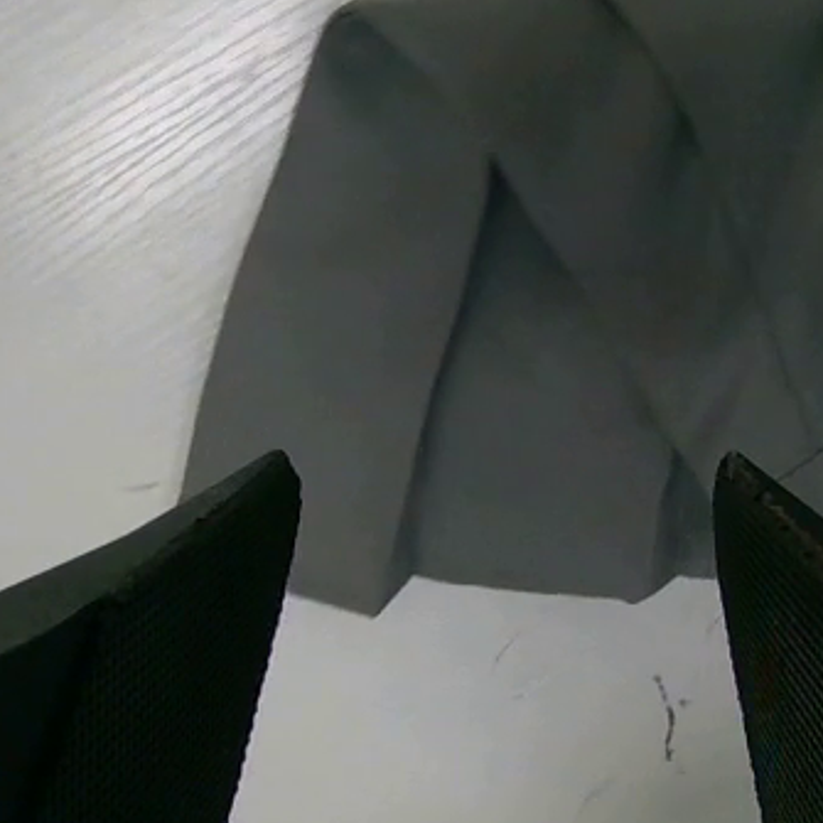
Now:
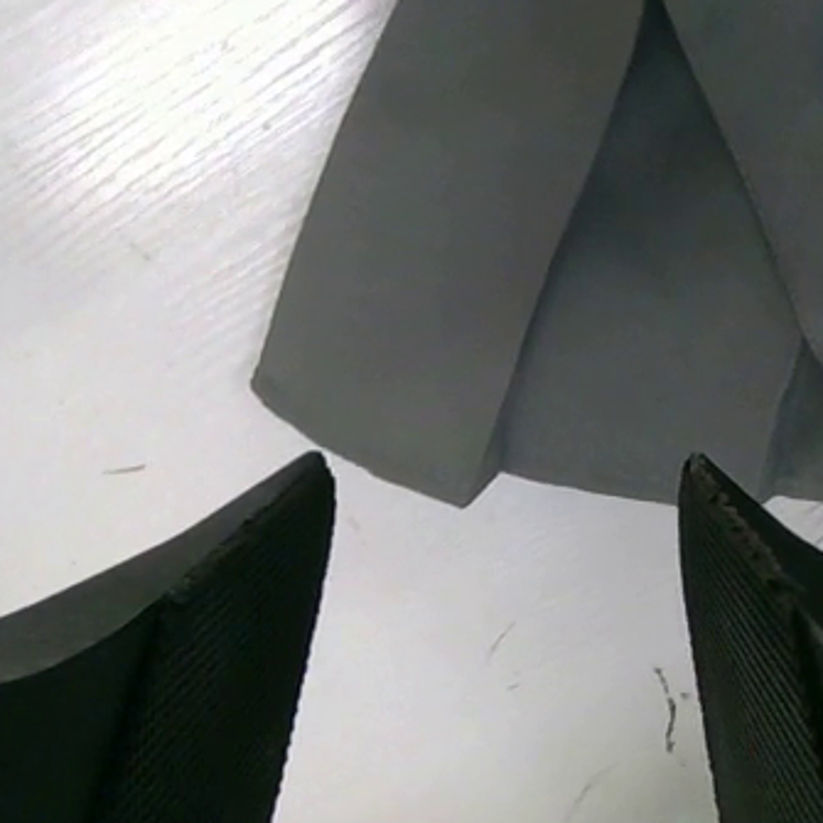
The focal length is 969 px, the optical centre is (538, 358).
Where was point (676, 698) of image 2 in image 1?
[675, 707]
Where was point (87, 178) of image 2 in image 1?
[112, 201]
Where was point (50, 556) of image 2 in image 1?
hidden
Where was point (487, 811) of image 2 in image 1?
out of view
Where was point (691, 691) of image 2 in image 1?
[690, 698]
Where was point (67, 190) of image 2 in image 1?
[93, 213]
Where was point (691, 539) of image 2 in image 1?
on the gripper
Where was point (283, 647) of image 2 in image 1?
on the gripper
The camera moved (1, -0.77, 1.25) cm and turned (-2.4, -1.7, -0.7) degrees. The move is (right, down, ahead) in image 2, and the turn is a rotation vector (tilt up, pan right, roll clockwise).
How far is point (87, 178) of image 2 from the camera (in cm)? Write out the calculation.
Same point in image 1: (112, 201)
Lens distortion: small
Without the rotation = (112, 201) rotated by (2.4, 1.7, 0.7) degrees = (145, 156)
Shift in x = 145 - 87 = 58 px
Pixels from centre = 145 - 538 = -393 px
Depth = (focal length * move right - pixels from centre * move ahead) / shift = (969 * 1 - (-393) * 1.25) / 58 = (969 - (-491.25)) / 58 = 1460.25 / 58 = 25.2 cm
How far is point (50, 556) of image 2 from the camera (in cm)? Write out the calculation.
Same point in image 1: hidden, so can't triangulate
Estimated depth ≈ 29.1 cm
